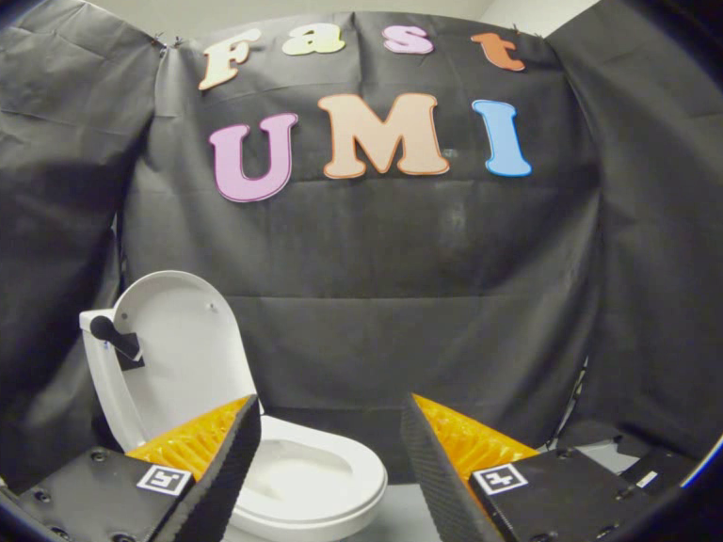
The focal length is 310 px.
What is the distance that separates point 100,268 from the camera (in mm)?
708

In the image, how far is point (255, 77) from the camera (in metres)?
0.788

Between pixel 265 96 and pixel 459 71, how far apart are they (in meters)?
0.624

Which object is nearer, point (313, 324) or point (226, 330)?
point (226, 330)

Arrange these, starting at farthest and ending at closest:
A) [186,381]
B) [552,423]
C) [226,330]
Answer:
1. [552,423]
2. [226,330]
3. [186,381]

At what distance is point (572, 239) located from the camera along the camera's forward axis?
2.488ft

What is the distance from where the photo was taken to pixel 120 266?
2.633ft

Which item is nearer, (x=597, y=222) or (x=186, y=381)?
(x=186, y=381)

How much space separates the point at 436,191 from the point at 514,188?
0.233 metres

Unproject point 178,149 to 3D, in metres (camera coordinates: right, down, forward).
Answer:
(-0.613, -0.489, 0.842)

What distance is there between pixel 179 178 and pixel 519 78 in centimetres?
119.9

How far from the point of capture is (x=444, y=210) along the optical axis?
0.785 m

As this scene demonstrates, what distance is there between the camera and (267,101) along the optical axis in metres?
0.794

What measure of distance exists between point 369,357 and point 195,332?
46.1 centimetres

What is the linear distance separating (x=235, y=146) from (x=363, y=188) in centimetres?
43.5

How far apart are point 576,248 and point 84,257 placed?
57.26 inches

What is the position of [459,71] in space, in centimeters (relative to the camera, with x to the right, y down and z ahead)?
(32.8, -72.9, 74.9)

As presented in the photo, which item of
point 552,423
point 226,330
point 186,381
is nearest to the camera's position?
point 186,381

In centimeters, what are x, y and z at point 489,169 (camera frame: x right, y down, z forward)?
(35.7, -32.3, 76.5)

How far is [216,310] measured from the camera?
65.8 centimetres

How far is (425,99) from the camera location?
0.756 metres

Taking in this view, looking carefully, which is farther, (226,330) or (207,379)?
(226,330)

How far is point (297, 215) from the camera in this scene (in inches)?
32.39
